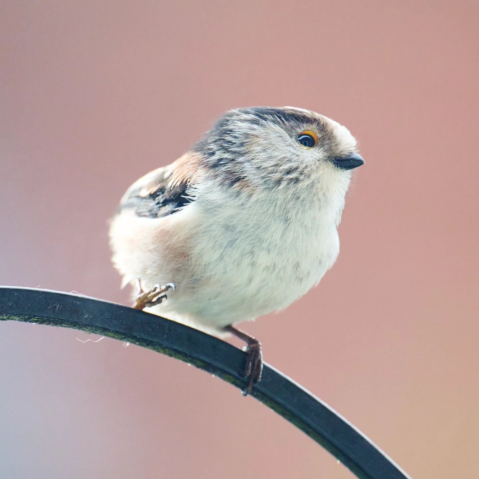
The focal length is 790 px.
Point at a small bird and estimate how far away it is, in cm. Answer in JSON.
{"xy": [237, 222], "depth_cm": 16.3}
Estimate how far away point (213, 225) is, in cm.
16.4
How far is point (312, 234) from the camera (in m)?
0.170
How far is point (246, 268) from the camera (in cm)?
16.2
